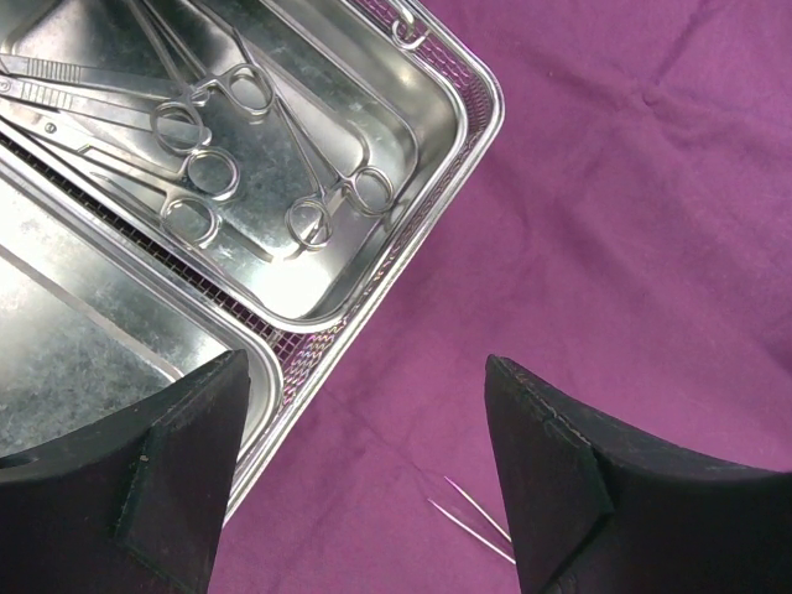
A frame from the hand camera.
end effector lateral offset to the cloth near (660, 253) (cm; use signs: + is right)	21.1
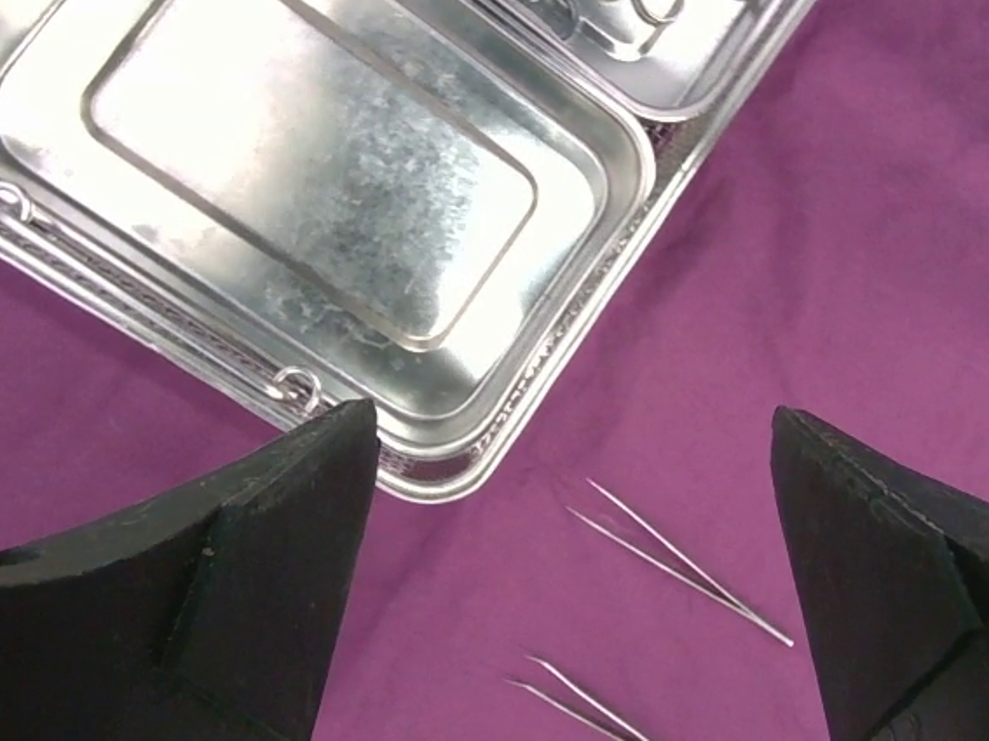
end effector lateral offset to the thin tweezers near (700, 579) (cm; count right as positive)	5.8
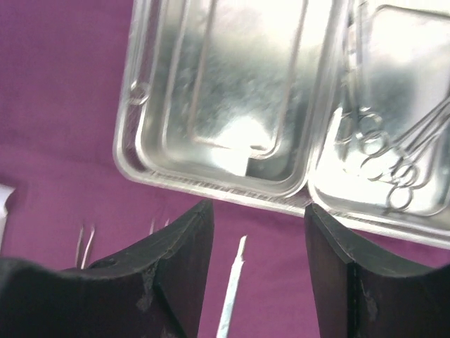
end effector lateral offset to the purple cloth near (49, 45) (cm; use signs: + is right)	-22.7
